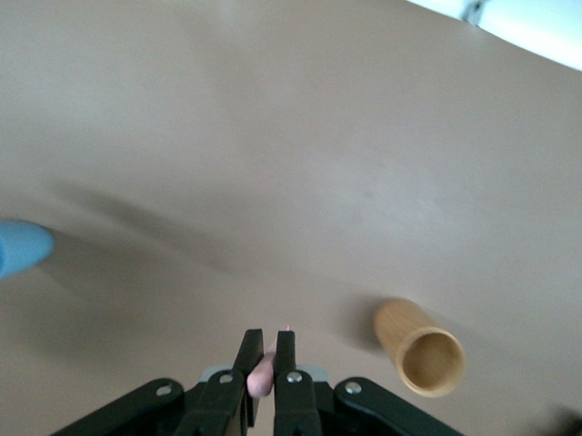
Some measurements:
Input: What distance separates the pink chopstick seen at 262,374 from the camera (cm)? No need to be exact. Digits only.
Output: 12
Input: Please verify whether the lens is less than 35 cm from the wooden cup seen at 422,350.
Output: No
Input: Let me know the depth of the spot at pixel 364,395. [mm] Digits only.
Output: 104
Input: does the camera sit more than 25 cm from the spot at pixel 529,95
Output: Yes
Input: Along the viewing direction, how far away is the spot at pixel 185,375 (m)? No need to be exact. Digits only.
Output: 0.55
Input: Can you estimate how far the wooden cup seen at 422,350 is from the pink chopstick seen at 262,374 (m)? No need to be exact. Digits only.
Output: 0.42
